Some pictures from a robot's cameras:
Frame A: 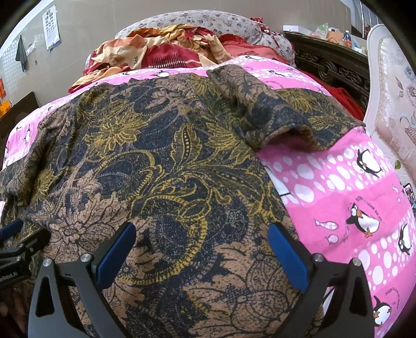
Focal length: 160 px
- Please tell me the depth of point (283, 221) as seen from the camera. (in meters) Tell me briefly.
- About 0.102 meters.
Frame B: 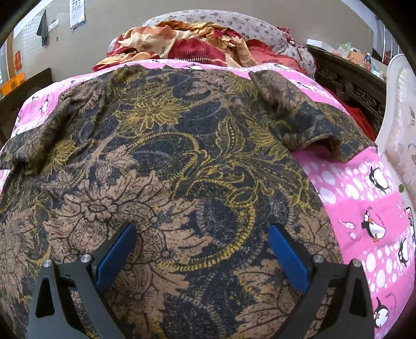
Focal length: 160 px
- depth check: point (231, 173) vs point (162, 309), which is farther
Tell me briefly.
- Point (231, 173) is further away.
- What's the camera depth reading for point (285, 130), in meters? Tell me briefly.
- Approximately 0.165 meters.
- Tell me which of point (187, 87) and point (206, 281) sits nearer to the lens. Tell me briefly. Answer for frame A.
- That's point (206, 281).
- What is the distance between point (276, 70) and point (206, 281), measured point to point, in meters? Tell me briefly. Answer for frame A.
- 0.437 meters or so.
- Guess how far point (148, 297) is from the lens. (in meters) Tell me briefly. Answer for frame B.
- Depth: 0.076 meters.
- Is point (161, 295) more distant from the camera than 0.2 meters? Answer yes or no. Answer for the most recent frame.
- No.
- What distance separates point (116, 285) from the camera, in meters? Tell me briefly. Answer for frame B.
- I'd say 0.077 meters.
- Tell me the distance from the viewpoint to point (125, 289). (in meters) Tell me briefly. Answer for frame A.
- I'd estimate 0.085 meters.
